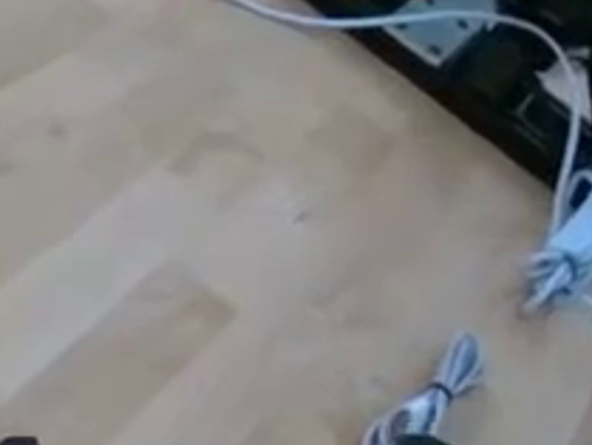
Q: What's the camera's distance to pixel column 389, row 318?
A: 21.3in.
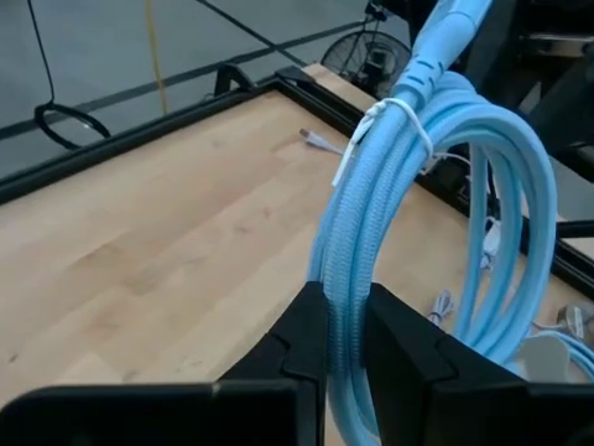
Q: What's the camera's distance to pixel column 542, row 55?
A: 7.9in.
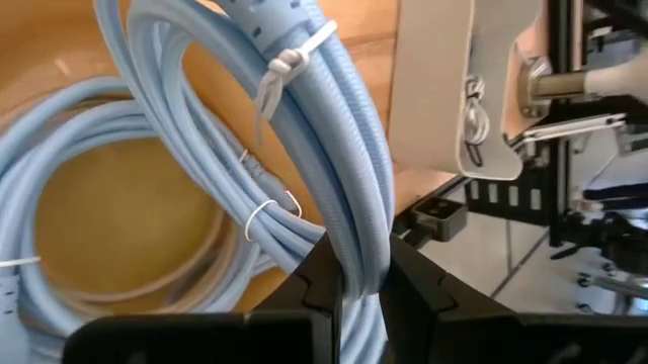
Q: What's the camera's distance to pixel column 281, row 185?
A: 8.1in.
